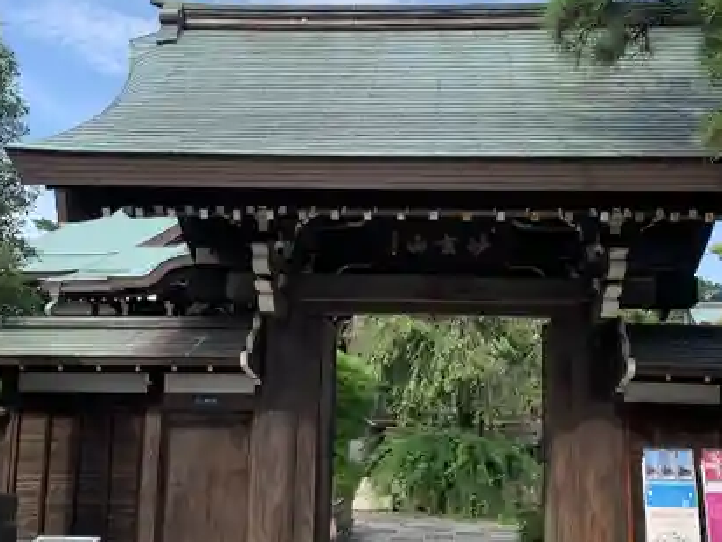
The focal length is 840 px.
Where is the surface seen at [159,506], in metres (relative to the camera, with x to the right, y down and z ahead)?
(-1.97, 2.31, 8.29)

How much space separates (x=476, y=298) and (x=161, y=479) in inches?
141

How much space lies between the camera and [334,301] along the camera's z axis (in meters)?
8.00

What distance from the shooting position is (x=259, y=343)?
315 inches

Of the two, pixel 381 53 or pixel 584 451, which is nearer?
pixel 584 451

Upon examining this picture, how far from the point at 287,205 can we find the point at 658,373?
12.0 ft

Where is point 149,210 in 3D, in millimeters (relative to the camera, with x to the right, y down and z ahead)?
(-1769, -502, 7162)

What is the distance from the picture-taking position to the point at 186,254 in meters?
10.4

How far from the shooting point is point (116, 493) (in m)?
8.42

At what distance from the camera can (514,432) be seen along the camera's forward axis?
20655 mm

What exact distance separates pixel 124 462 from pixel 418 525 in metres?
8.47

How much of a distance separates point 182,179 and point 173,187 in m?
0.16

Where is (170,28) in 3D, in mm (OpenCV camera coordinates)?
(-2230, -2839, 10080)

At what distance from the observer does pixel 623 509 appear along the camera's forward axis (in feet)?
25.2

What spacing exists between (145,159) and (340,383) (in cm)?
949

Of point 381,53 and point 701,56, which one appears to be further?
point 381,53

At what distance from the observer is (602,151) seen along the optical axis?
6.64m

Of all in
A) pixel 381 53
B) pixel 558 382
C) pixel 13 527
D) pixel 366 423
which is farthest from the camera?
pixel 366 423

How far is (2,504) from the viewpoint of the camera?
6.44 m

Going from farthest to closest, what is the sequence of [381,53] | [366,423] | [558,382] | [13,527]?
[366,423] > [381,53] > [558,382] > [13,527]

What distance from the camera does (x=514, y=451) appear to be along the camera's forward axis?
17.6 metres

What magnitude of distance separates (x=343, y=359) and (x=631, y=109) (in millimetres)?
9350

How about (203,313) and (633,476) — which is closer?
(633,476)
